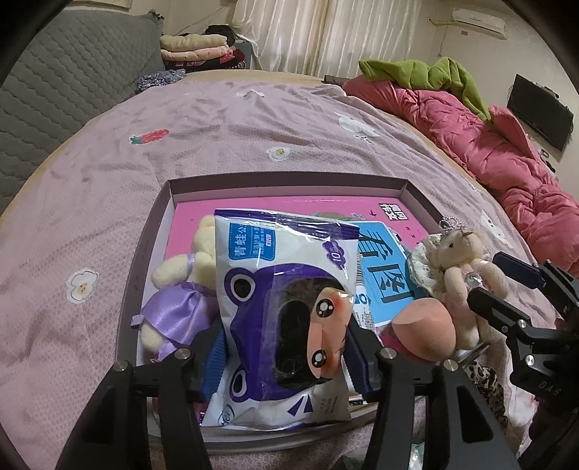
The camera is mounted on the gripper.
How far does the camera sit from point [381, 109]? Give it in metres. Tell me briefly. The distance between the lens and point [381, 109] is 0.749 m.
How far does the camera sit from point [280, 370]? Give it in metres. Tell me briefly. The distance between the lens and point [280, 370] is 0.082 m.
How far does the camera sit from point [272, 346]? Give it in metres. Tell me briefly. The distance between the lens and point [272, 346] is 0.084 m.
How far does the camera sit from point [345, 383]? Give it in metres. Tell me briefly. The distance between the lens and point [345, 383] is 0.089 m.
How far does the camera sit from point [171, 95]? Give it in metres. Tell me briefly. The distance between the lens and point [171, 95] is 0.459 m.
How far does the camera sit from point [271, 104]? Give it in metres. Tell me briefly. The distance between the lens and point [271, 104] is 0.447 m.
